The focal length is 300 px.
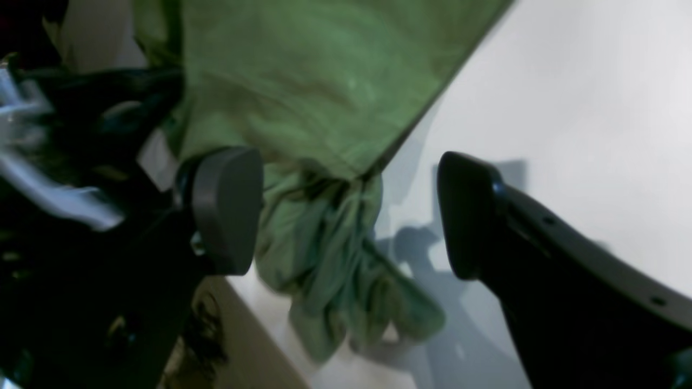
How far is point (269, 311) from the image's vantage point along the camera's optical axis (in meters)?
0.248

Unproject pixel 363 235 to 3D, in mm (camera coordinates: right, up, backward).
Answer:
(9, -23, -171)

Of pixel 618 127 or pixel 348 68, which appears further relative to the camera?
pixel 348 68

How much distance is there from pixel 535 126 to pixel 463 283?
0.082m

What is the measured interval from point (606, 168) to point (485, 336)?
0.094 meters

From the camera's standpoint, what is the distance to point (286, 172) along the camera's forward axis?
0.561 feet

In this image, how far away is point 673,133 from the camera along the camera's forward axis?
10.3cm

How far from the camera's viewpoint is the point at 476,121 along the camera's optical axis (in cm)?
13.9

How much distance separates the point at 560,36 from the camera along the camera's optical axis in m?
0.118

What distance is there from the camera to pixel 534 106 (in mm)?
125

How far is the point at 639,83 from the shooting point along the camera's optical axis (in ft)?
0.350

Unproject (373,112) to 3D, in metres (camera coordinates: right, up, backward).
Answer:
(0.014, 0.044, -0.158)

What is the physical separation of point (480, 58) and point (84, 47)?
57.8cm

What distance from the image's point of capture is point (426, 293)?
0.533 feet

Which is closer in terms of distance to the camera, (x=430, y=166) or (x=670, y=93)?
(x=670, y=93)

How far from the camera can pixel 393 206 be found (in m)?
0.169

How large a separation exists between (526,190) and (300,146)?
113 mm

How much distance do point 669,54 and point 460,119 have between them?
7.3 cm

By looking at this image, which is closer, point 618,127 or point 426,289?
point 618,127

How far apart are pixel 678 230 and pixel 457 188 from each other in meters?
0.090

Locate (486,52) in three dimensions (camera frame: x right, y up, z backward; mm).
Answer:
(63, 64, -133)
